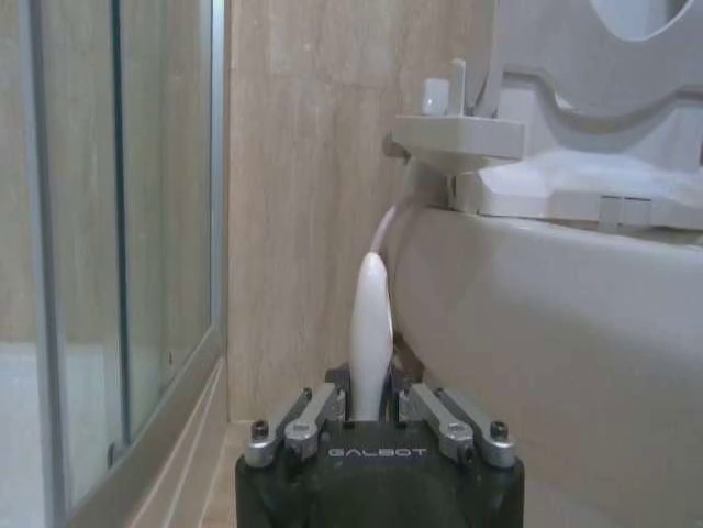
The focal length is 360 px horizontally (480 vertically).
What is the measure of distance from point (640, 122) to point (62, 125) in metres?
0.713

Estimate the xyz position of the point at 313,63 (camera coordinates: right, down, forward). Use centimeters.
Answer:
(-9.0, -33.3, 75.9)

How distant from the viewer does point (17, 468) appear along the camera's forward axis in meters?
0.319

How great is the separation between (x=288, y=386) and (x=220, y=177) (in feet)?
1.266

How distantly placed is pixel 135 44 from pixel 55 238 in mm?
200

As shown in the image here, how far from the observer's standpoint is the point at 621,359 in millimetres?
277

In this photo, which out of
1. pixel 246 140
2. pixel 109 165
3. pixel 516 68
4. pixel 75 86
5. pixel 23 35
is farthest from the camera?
pixel 246 140

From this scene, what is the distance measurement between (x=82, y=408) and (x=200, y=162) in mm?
439

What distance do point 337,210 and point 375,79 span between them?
0.756ft

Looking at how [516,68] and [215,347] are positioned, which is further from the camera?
[215,347]

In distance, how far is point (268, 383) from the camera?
0.839 m

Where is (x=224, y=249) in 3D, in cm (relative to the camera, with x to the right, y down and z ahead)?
(-28.9, -3.6, 78.5)

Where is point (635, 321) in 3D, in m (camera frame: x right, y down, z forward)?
(0.216, 0.029, 0.271)

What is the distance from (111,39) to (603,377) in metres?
0.532

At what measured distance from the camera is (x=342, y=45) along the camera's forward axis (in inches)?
29.96

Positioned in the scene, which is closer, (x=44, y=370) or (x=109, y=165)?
(x=44, y=370)

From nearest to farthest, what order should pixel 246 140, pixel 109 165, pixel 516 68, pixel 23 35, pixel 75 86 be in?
pixel 23 35, pixel 75 86, pixel 109 165, pixel 516 68, pixel 246 140

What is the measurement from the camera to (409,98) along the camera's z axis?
79.5 centimetres

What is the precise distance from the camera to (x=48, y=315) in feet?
1.104

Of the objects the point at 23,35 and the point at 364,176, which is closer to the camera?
the point at 23,35

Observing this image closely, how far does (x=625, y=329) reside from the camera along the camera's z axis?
27.6 cm

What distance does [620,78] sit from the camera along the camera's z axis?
0.486 m

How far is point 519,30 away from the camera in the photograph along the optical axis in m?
0.459
